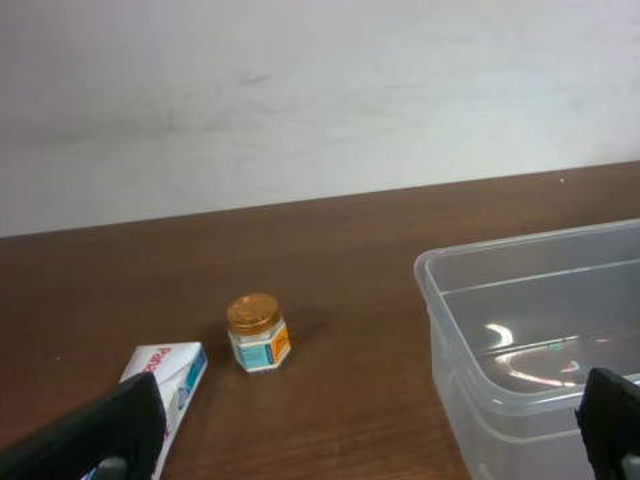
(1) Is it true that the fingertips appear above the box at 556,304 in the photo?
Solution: No
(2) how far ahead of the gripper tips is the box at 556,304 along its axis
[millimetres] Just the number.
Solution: 199
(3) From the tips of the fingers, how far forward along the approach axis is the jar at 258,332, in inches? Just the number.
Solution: 7.3
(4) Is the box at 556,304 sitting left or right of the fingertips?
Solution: right
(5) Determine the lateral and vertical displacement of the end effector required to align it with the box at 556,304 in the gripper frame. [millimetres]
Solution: right: 135; down: 113
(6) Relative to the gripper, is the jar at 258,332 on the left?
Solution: Yes
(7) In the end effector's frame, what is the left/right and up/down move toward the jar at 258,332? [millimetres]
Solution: left: 87; down: 128
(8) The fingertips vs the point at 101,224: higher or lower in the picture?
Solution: Lower
